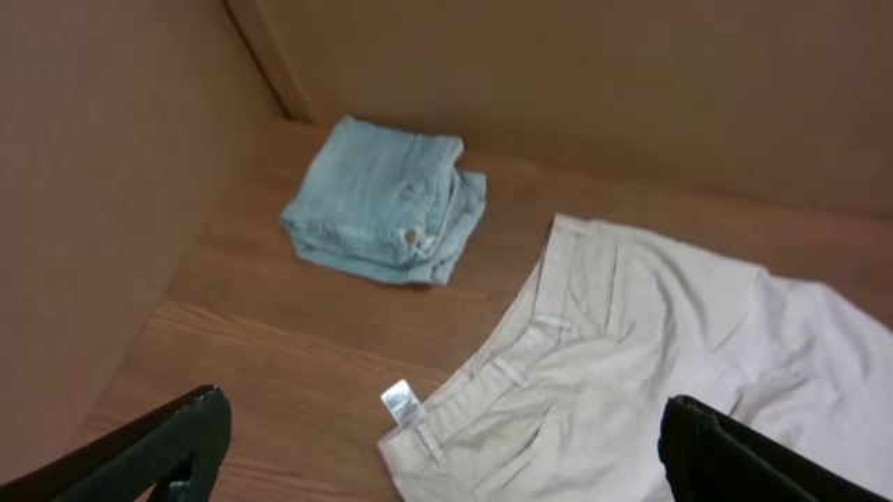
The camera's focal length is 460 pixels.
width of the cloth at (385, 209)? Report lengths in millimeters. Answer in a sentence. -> That'd be about 274 millimeters.
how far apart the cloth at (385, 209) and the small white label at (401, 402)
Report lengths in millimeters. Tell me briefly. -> 272 millimeters
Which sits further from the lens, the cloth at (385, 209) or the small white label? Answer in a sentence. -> The cloth is more distant.
